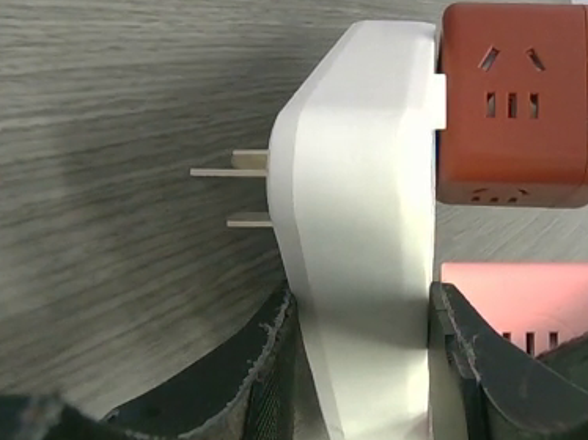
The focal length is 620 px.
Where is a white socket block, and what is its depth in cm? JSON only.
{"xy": [352, 140], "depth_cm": 11.8}
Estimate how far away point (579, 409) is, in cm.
7.4
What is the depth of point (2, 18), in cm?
13.8
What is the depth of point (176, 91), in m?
0.178
